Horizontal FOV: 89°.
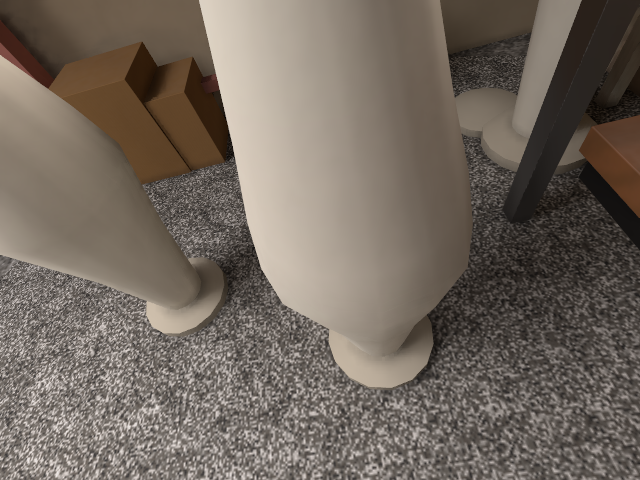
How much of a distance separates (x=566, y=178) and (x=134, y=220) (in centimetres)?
127.1

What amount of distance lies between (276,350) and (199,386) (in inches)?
9.45

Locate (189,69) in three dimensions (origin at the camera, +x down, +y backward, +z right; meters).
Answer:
(-0.685, -1.311, -0.524)

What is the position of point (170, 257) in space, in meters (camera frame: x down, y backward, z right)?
(0.047, -0.878, -0.402)

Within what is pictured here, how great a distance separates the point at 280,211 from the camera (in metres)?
0.309

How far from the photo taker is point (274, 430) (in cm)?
82.8

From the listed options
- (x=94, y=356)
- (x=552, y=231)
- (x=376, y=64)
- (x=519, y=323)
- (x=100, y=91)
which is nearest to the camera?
(x=376, y=64)

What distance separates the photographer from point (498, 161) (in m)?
1.147

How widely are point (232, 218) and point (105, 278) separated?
1.870 ft

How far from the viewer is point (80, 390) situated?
1.004m

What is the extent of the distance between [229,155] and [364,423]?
1227mm

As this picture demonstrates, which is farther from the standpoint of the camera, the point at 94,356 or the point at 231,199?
the point at 231,199

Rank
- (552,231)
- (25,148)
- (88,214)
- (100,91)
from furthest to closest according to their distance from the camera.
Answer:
(100,91) > (552,231) > (88,214) > (25,148)

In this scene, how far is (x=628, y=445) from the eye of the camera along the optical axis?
0.674 metres

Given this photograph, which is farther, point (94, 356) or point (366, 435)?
point (94, 356)

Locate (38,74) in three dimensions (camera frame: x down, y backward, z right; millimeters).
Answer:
(-674, -1329, -1147)

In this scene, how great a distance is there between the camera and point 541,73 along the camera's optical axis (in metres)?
0.929

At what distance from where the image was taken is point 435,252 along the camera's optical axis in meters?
0.344

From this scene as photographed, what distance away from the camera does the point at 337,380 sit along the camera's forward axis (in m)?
0.864

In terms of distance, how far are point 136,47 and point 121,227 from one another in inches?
39.38

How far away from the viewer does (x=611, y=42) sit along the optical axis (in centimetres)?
58.5

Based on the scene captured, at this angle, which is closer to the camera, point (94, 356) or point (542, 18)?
point (542, 18)

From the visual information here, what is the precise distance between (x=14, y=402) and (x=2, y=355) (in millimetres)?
216
